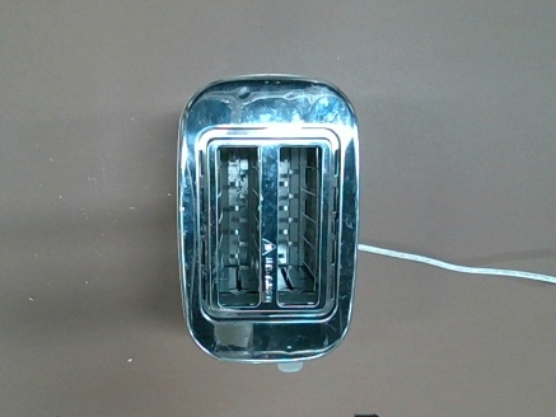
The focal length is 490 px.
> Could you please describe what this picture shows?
The picture shows a shiny toaster seen from above on a plain brownish surface, with a pale cord running off to the right and a few crumbs scattered to the left.
> Measure how far the toaster at 267,238 and the spot at pixel 230,382 are from each other.
281 mm
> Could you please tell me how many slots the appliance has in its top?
It has two slots.
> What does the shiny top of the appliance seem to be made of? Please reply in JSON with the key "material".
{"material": "metal"}
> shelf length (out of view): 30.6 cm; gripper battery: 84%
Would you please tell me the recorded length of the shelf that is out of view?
The recorded length of the shelf is 30.6 cm.
